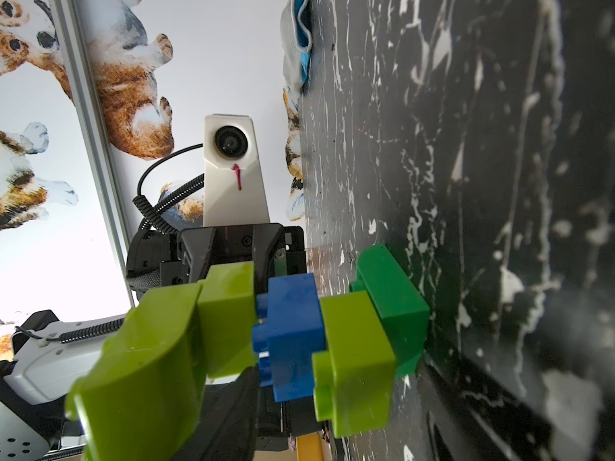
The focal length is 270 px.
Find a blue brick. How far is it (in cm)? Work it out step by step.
Location: (291, 333)
Opposite edges: (252, 343), (324, 333)
Span in pixels = √((324 − 252)² + (343 − 333)²) = 73 px
Physical span ≈ 2.3 cm
Depth = focal length × physical span / span in pixels = 270 × 2.3 / 73 = 8.5 cm
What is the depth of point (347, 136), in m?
0.181
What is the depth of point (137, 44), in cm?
55.0
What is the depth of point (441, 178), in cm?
8.0
